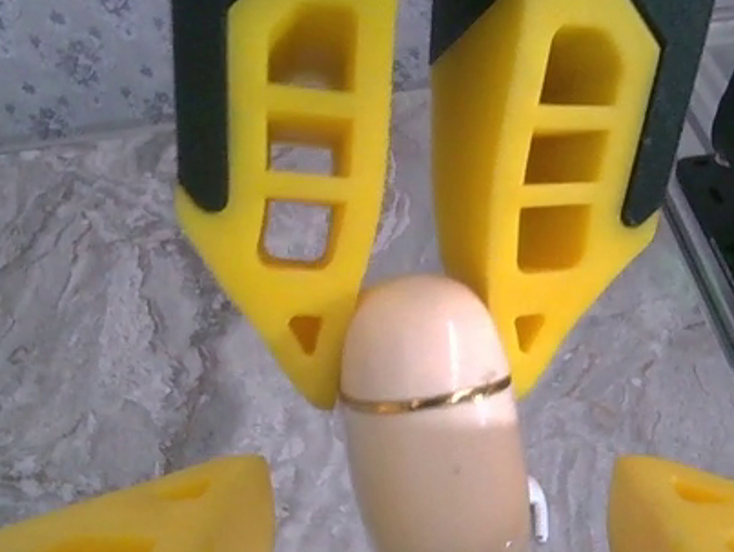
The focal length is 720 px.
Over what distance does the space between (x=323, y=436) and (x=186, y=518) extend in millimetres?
335

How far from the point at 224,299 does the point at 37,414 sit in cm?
12.9

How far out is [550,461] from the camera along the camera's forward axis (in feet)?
1.228

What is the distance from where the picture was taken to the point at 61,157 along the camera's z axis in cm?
61.9

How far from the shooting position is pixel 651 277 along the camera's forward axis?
17.38 inches

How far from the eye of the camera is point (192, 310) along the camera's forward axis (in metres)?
0.483

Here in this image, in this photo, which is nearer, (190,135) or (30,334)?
(190,135)

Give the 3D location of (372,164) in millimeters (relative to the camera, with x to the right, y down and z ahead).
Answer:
(1, -14, 91)

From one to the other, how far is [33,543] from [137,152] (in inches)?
22.56

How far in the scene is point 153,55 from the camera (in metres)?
0.667

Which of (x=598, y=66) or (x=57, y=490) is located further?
(x=57, y=490)

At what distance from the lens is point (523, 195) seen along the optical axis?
98mm

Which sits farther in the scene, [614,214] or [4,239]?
[4,239]

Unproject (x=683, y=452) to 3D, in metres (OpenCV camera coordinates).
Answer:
(0.164, 0.092, 0.365)

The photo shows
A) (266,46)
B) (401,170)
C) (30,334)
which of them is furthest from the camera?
(401,170)

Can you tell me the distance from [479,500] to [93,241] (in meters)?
0.509

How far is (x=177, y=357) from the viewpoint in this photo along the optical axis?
45.8cm

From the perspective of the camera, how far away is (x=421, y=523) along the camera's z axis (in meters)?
0.082

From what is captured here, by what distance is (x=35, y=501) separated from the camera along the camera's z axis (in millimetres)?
406

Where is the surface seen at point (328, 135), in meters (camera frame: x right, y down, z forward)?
(-0.005, -0.019, 0.095)

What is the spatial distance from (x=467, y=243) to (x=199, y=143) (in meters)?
0.042

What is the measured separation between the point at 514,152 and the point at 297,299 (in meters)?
0.035

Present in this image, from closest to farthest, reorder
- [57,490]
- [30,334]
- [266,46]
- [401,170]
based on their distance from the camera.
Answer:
1. [266,46]
2. [57,490]
3. [30,334]
4. [401,170]
